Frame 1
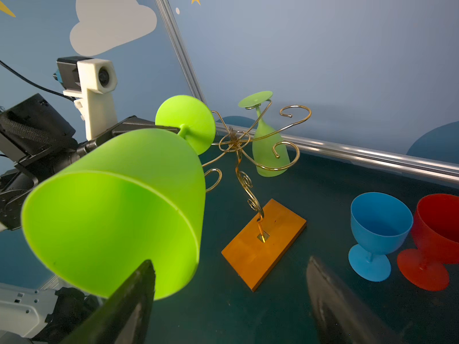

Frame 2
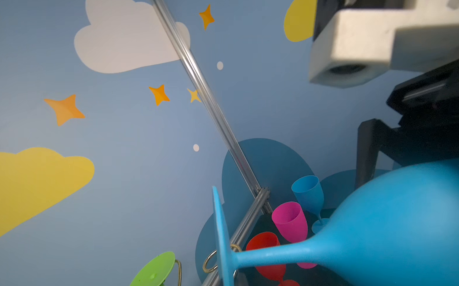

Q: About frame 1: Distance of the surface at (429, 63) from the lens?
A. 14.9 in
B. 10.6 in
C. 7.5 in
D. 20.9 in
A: A
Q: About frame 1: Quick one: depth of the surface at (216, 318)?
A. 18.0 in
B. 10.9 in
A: A
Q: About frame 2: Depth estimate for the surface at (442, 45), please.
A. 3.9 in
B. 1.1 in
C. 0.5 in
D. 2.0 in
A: A
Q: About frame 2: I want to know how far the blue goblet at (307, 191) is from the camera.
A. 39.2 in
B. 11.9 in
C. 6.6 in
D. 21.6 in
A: D
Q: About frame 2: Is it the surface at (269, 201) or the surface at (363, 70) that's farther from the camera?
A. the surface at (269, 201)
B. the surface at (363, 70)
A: A
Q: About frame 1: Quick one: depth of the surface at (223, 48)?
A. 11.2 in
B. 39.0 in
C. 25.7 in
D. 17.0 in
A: C
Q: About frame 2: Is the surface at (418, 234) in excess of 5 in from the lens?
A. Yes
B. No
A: B
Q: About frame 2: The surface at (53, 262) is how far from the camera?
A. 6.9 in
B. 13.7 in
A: B
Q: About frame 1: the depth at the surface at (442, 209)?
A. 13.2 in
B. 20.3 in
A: A
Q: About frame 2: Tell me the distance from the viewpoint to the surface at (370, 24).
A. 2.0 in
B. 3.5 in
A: B
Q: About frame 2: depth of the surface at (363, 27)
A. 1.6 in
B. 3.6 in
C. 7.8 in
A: B
